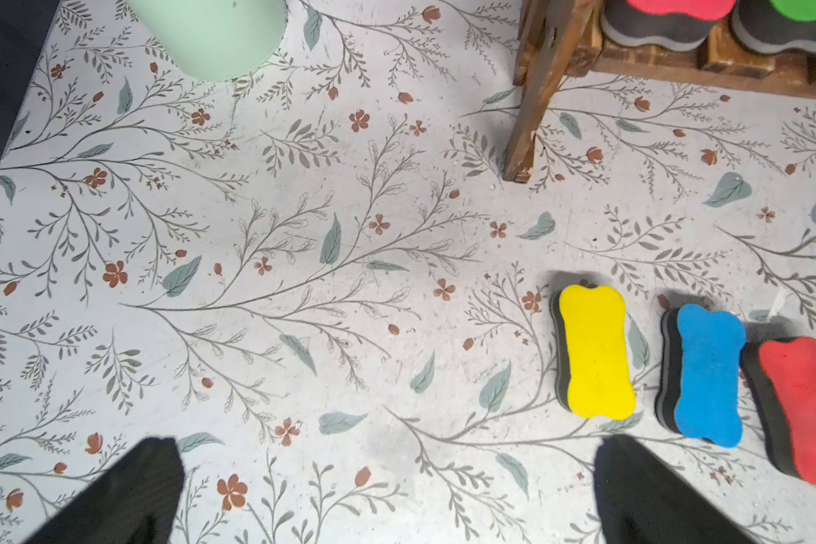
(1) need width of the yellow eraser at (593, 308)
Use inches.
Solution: Close to 1.4 inches.
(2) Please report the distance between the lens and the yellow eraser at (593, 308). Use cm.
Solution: The camera is 26.8 centimeters from the yellow eraser at (593, 308).
